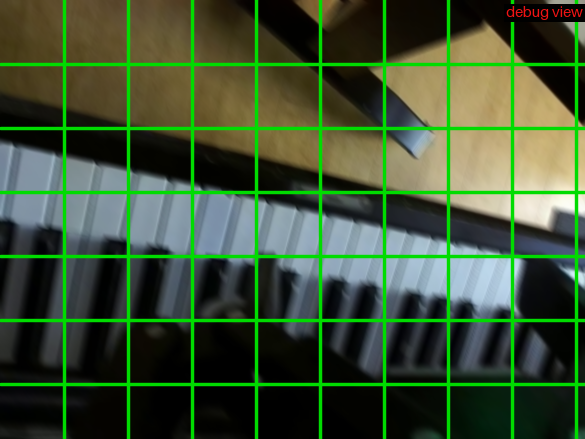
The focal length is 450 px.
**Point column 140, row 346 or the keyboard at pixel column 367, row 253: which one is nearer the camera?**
Point column 140, row 346

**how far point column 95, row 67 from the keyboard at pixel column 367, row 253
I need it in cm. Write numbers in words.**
Eighty-two centimetres

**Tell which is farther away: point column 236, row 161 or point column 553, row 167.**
Point column 553, row 167

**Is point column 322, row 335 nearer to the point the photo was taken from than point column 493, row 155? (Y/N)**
Y

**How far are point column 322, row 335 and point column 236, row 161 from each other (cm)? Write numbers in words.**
Fifteen centimetres

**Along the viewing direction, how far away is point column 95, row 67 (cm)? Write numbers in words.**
Ninety-four centimetres

